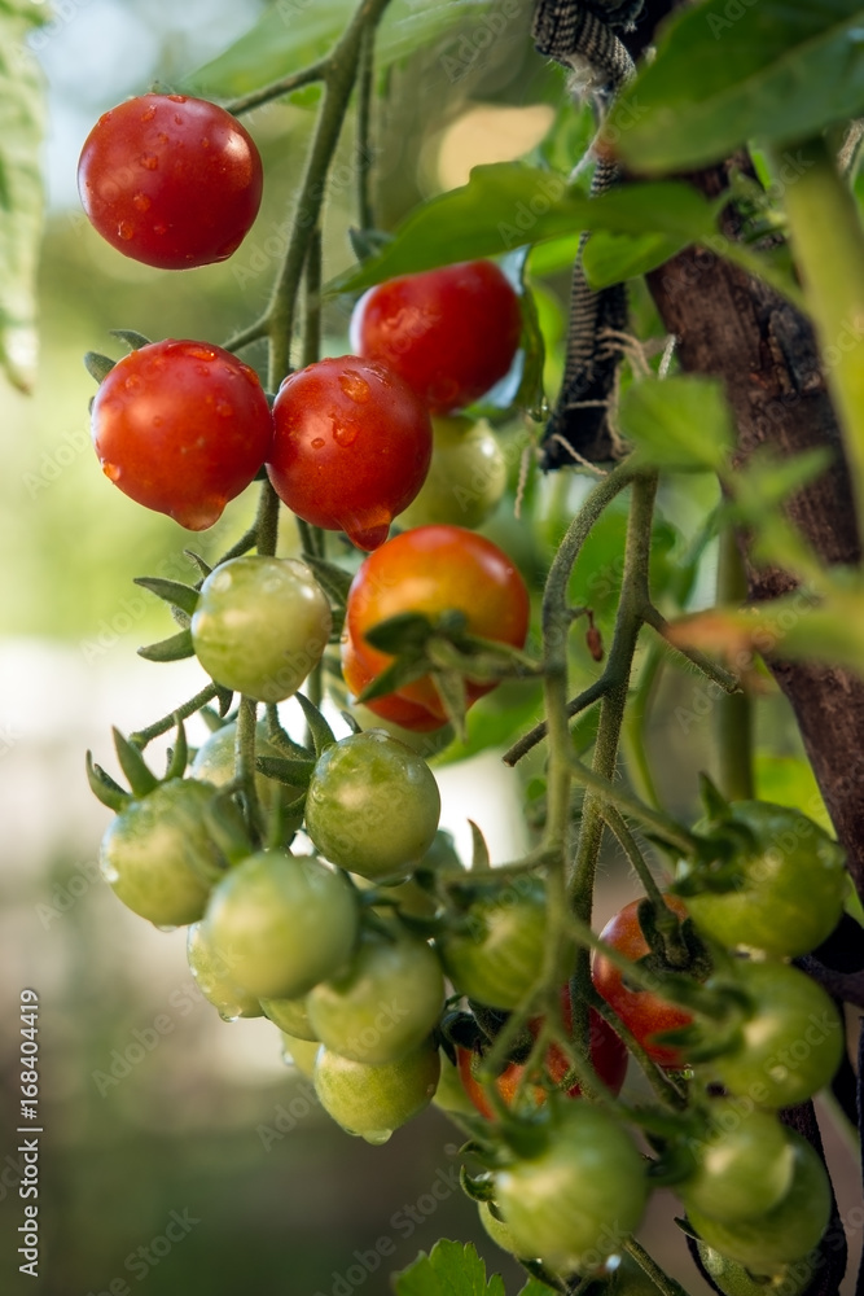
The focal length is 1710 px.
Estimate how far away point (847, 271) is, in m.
0.23
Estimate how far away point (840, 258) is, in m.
0.23
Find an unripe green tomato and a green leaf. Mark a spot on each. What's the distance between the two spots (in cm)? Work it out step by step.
Unripe green tomato: at (575, 1192), depth ≈ 23.7 cm
Green leaf: at (527, 219), depth ≈ 24.4 cm
Difference across the image ≈ 13.7 cm
Depth difference = 24.4 - 23.7 = 0.7 cm
Distance = sqrt(difference across the image^2 + depth difference^2) = sqrt(13.7^2 + 0.7^2) = 13.7 cm
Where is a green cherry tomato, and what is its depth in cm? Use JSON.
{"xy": [776, 885], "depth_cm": 25.9}
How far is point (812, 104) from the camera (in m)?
0.22
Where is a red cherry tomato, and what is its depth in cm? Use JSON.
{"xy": [435, 591], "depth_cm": 27.8}
